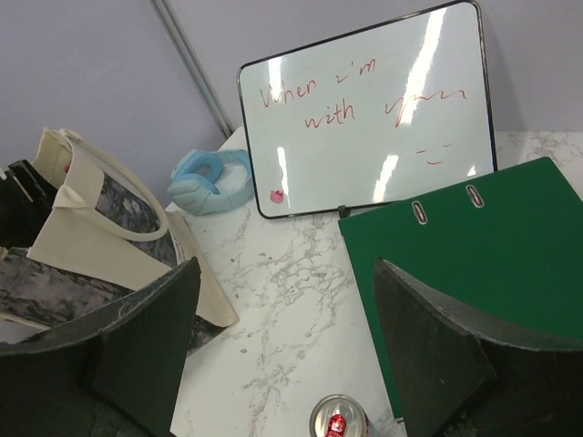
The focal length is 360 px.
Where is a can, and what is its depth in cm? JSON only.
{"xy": [339, 416], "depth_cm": 31.1}
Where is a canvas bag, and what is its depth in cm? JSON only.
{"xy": [107, 231], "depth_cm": 45.7}
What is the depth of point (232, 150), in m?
0.876
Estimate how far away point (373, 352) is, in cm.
47.3
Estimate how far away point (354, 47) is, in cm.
59.7
